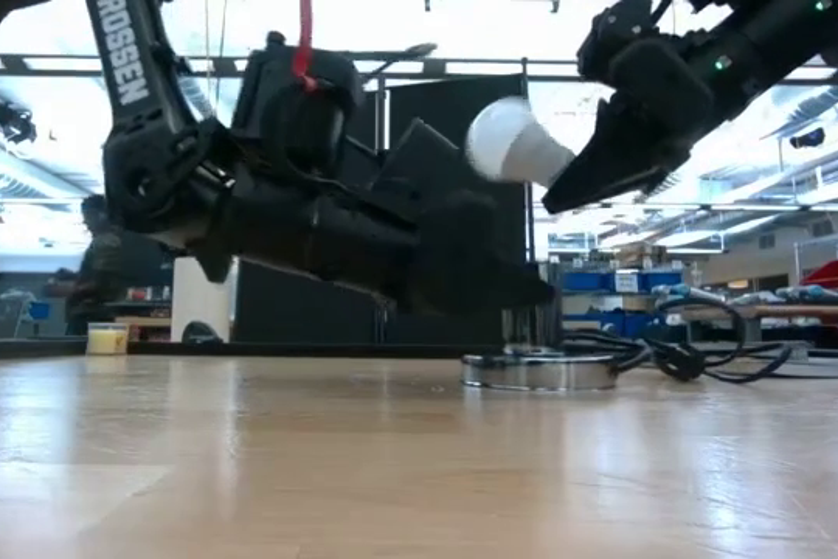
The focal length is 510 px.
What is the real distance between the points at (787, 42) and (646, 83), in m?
0.116
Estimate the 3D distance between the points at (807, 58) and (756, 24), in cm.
4.2
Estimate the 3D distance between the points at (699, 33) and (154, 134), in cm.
35.5
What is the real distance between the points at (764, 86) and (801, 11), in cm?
4.6
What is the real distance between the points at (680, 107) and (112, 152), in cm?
32.7
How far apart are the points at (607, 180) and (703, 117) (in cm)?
7.8
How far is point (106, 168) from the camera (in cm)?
30.7
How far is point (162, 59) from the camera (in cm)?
34.1
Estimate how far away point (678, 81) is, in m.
0.276
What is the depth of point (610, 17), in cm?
34.1
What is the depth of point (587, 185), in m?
0.356
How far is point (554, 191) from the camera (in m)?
0.369
